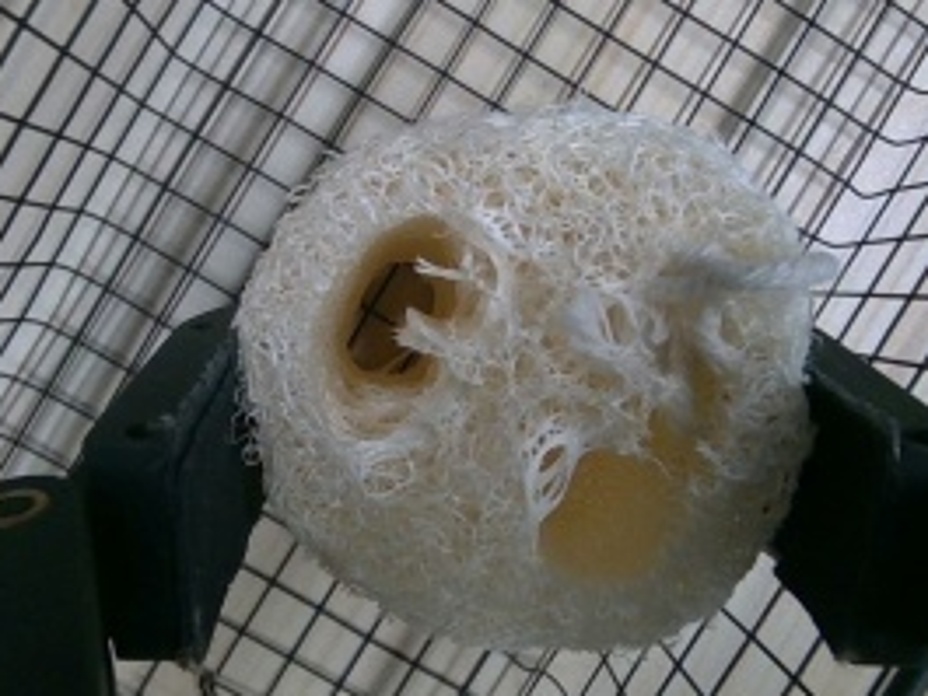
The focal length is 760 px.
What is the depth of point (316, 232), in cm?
8.0
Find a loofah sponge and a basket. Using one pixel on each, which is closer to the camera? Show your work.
Loofah sponge: at (523, 313), depth ≈ 7.5 cm
Basket: at (747, 19), depth ≈ 16.9 cm
Compare the depths: 7.5 < 16.9
Answer: loofah sponge
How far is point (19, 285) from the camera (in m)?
0.17
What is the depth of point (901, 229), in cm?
17.3
